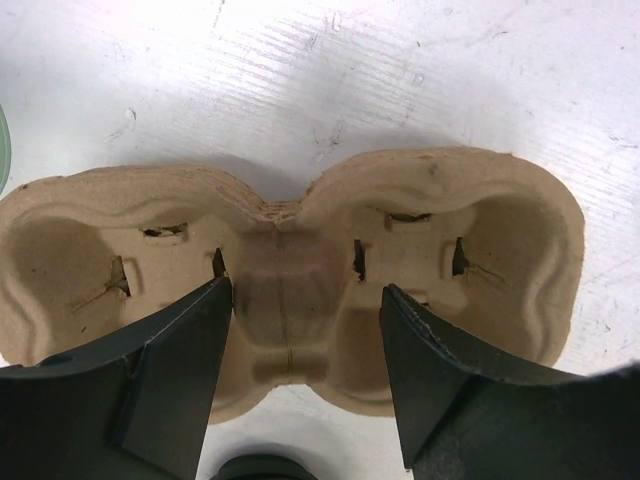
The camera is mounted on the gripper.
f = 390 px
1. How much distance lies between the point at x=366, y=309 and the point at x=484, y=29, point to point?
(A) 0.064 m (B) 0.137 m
B
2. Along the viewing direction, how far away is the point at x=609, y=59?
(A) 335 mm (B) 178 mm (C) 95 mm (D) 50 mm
B
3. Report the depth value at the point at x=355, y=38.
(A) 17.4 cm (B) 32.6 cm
A
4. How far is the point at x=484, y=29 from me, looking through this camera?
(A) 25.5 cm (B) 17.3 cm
B
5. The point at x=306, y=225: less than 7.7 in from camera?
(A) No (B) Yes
B
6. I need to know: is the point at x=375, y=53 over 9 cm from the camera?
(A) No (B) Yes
B
